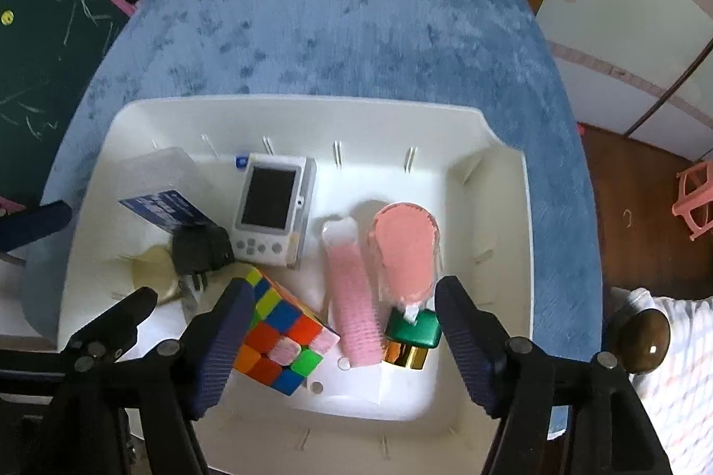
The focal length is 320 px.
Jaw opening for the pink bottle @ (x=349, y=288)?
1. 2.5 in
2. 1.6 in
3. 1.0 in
3
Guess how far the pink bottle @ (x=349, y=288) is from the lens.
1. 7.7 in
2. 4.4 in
1
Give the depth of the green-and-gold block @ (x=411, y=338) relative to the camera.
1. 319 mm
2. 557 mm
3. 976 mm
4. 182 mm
4
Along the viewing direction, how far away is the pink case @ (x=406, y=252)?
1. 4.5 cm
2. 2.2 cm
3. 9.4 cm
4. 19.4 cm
4
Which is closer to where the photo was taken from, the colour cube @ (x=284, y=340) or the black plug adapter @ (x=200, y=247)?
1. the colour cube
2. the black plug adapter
1
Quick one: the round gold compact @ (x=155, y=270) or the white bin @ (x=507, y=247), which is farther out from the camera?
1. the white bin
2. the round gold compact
2
